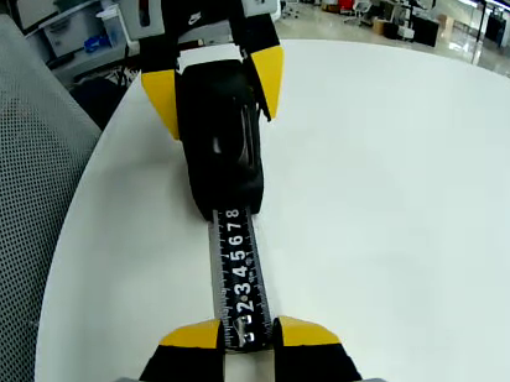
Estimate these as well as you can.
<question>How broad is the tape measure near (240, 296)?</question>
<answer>1.0 in</answer>
